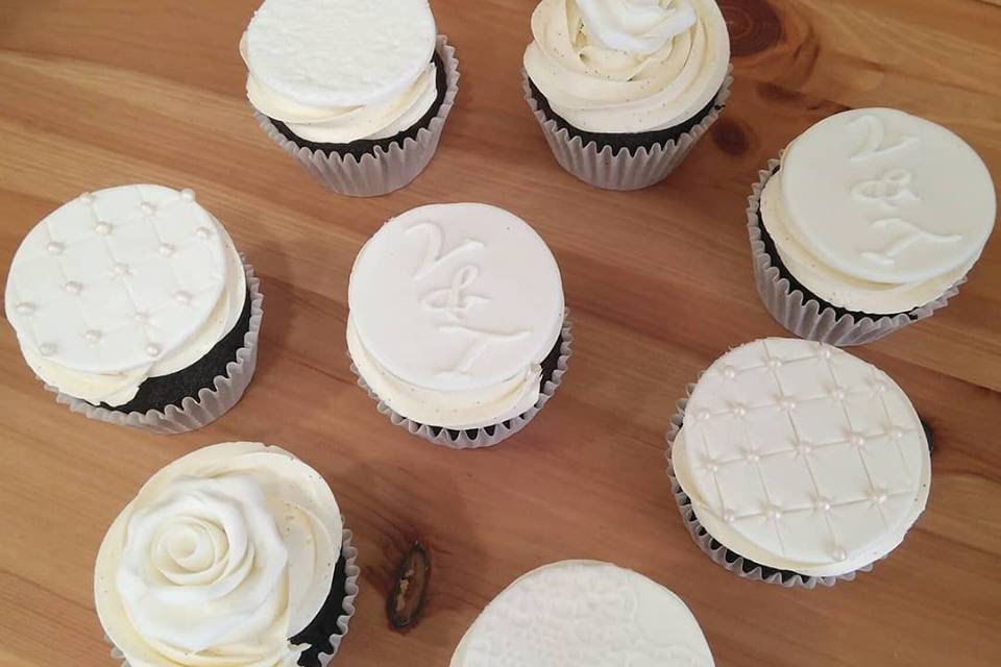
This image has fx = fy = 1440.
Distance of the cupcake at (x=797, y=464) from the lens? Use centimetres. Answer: 37.8 centimetres
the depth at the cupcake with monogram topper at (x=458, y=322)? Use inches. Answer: 15.5 inches
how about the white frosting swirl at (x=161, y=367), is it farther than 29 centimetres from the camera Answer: Yes
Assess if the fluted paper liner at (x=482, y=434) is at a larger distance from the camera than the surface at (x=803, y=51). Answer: No
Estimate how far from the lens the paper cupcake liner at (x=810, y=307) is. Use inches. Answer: 16.6 inches
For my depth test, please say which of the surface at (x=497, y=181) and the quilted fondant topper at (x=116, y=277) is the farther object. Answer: The surface at (x=497, y=181)
